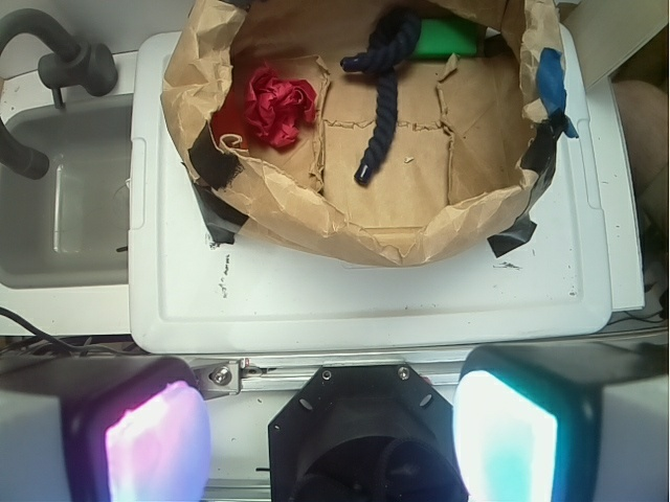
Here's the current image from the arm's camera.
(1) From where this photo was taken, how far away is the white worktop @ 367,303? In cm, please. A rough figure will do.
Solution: It's 29 centimeters away.
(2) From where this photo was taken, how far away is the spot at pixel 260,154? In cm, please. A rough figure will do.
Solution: It's 30 centimeters away.
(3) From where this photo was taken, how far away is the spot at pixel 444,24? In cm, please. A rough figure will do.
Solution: It's 29 centimeters away.
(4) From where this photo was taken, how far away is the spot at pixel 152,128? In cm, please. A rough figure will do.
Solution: It's 31 centimeters away.
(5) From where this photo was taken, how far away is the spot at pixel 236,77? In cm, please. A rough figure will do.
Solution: It's 30 centimeters away.
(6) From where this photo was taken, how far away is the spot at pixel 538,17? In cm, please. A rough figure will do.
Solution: It's 19 centimeters away.
